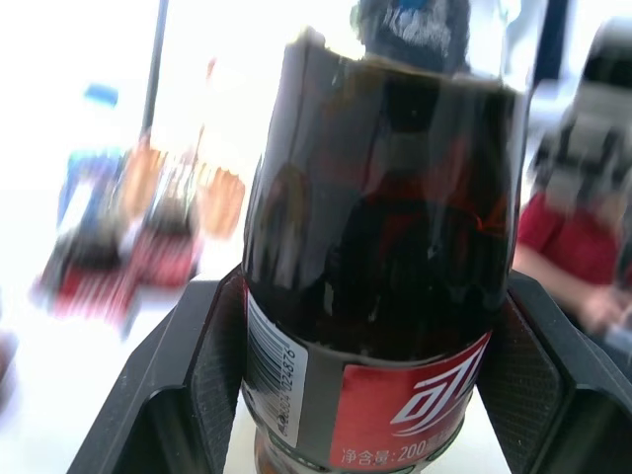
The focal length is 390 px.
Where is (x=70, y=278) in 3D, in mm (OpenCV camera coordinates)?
(-162, 26, 255)

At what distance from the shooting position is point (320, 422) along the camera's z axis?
0.067 metres

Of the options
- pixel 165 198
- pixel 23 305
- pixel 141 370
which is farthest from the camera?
pixel 165 198

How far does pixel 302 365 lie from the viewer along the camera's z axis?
0.208 ft

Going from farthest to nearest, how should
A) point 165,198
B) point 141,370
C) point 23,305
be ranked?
point 165,198
point 23,305
point 141,370

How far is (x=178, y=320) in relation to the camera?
69 millimetres

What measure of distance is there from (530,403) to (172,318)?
0.205ft

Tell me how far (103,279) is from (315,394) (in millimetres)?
245

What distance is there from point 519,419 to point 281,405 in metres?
0.041

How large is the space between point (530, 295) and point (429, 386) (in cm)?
2.7

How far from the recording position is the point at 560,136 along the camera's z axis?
0.834ft

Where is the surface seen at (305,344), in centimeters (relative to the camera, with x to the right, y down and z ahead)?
(-0.2, 1.7, 6.2)

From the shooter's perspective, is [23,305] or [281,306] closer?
[281,306]

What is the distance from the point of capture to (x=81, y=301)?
0.254m

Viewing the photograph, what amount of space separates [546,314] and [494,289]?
1.2cm

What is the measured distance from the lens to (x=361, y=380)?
0.062 metres

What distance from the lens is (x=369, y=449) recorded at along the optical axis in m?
0.069

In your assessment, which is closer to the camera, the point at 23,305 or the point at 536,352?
the point at 536,352

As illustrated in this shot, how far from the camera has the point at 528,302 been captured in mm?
71

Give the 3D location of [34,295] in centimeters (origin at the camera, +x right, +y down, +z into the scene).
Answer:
(-18.4, 3.7, 25.2)

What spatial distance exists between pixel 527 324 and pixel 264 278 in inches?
1.81

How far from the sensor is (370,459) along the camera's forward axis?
7.0 centimetres
